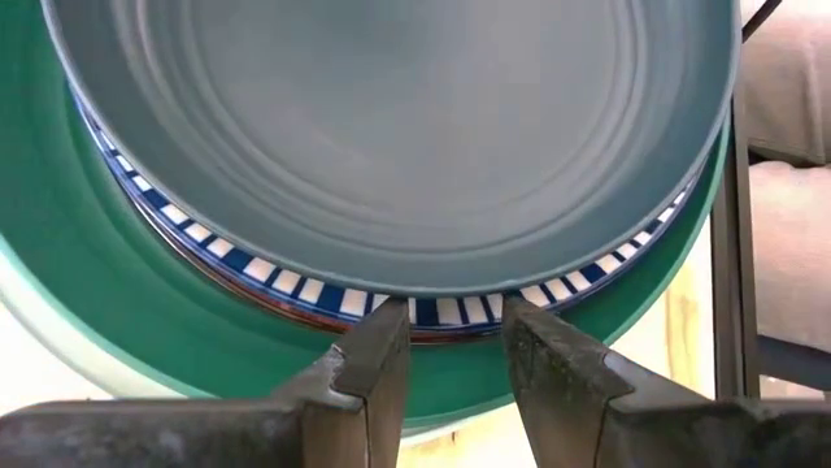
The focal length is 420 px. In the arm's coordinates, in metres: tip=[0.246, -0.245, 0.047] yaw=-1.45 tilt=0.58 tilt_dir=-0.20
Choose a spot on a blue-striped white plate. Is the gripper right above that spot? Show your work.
Blue-striped white plate: pixel (442, 310)
Spot straight below the gripper: (453, 312)
Offset right in the picture ≈ -0.003 m
Offset up in the picture ≈ 0.000 m
Picture right, in the arm's axes = (cos(yaw), sin(yaw)) = (cos(-1.45), sin(-1.45)) = (0.121, -0.993)
Picture up, in the arm's axes = (-sin(yaw), cos(yaw)) = (0.993, 0.121)
Move = offset right * picture right + offset up * picture up = -0.003 * (0.121, -0.993) + 0.000 * (0.993, 0.121) = (0.000, 0.003) m
Goal = tip + move = (0.246, -0.245) + (0.000, 0.003) = (0.246, -0.242) m
Length of the move = sqrt(0.000^2 + 0.003^2) = 0.003 m
Lined up (within 0.02 m)? 0.003 < 0.02, so yes
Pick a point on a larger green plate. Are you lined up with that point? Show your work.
Larger green plate: pixel (155, 312)
Spot straight below the gripper: (453, 312)
Offset right in the picture ≈ -0.083 m
Offset up in the picture ≈ 0.000 m
Picture right, in the arm's axes = (cos(yaw), sin(yaw)) = (cos(-1.45), sin(-1.45)) = (0.121, -0.993)
Picture up, in the arm's axes = (-sin(yaw), cos(yaw)) = (0.993, 0.121)
Move = offset right * picture right + offset up * picture up = -0.083 * (0.121, -0.993) + 0.000 * (0.993, 0.121) = (-0.010, 0.082) m
Goal = tip + move = (0.246, -0.245) + (-0.010, 0.082) = (0.236, -0.163) m
Length of the move = sqrt((-0.010)^2 + 0.082^2) = 0.083 m
Lined up (within 0.02 m)? 0.083 >= 0.02, so no
